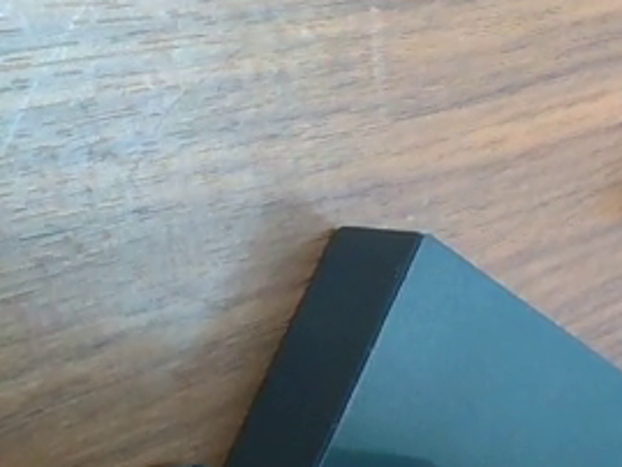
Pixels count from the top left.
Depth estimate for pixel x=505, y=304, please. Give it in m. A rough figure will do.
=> 0.15
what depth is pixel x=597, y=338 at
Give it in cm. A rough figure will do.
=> 20
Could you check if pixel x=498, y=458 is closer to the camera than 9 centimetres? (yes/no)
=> no
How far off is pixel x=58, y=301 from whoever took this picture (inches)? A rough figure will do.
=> 5
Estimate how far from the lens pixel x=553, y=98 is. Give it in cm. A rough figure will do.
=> 19
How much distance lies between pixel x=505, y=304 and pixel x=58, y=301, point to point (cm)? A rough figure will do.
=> 7
